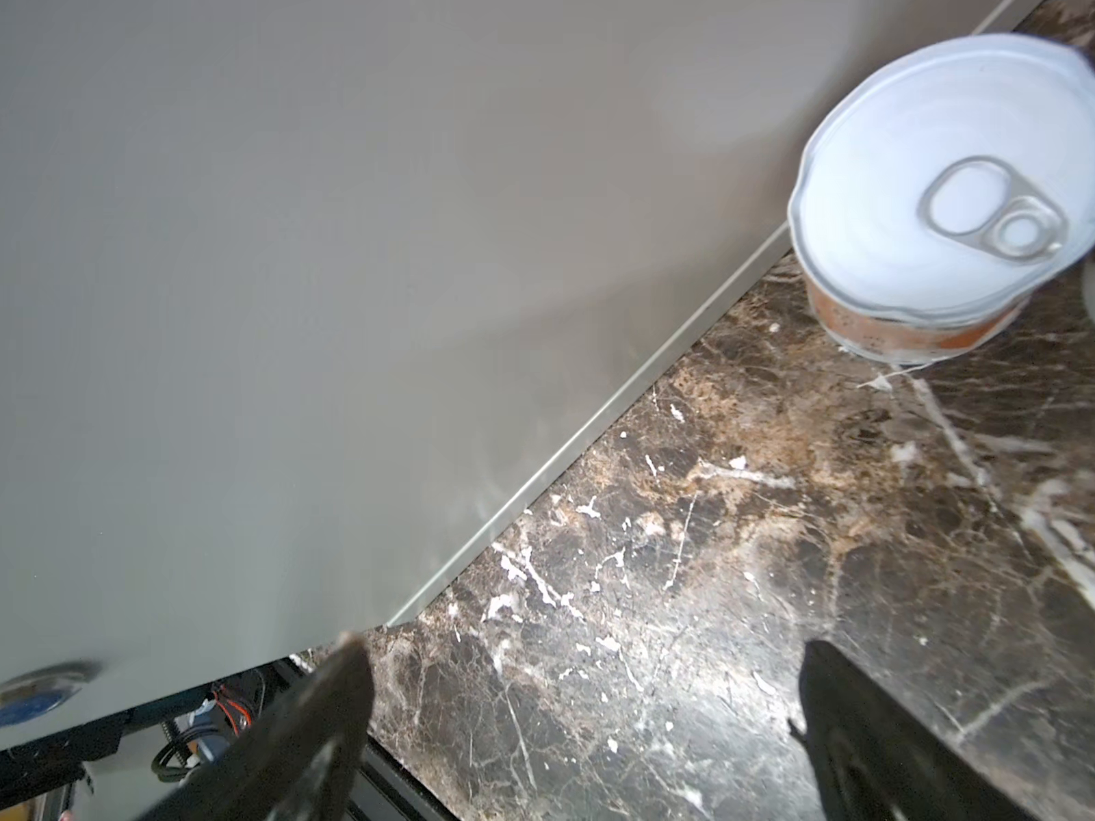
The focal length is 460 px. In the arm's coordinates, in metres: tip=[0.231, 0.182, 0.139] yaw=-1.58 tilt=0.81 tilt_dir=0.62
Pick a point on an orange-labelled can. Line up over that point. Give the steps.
Orange-labelled can: pixel (952, 206)
Where the gripper would land: (735, 569)
Error right in the picture ~ 0.080 m
Error up in the picture ~ 0.105 m
Picture right, in the arm's axes = (cos(yaw), sin(yaw)) = (cos(-1.58), sin(-1.58)) = (-0.009, -1.000)
Picture up, in the arm's axes = (-sin(yaw), cos(yaw)) = (1.000, -0.009)
Move = error right * picture right + error up * picture up = 0.080 * (-0.009, -1.000) + 0.105 * (1.000, -0.009) = (0.104, -0.081) m
Target = tip + move = (0.231, 0.182) + (0.104, -0.081) = (0.335, 0.101) m
Distance to move = sqrt(0.104**2 + (-0.081)**2) = 0.132 m
Lined up before the move (within 0.02 m)? 0.132 >= 0.02, so no
